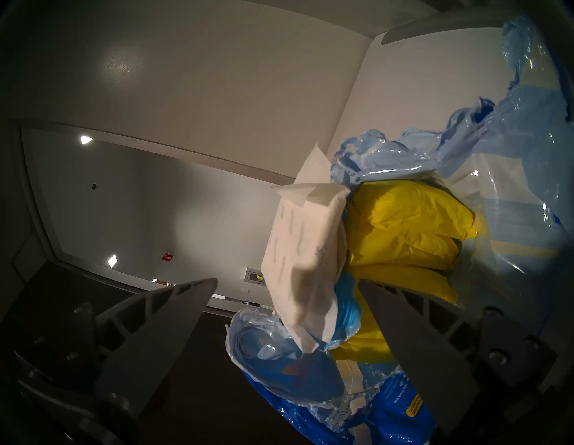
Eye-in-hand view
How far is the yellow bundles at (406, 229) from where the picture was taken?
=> 12.8 centimeters.
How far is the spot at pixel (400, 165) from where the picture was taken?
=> 12.8 centimeters.
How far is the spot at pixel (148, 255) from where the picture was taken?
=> 303.3 centimeters.
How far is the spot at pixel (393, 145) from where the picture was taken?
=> 13.2 centimeters.
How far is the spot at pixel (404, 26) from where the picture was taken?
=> 29.8 centimeters.
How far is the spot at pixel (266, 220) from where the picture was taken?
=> 275.1 centimeters.
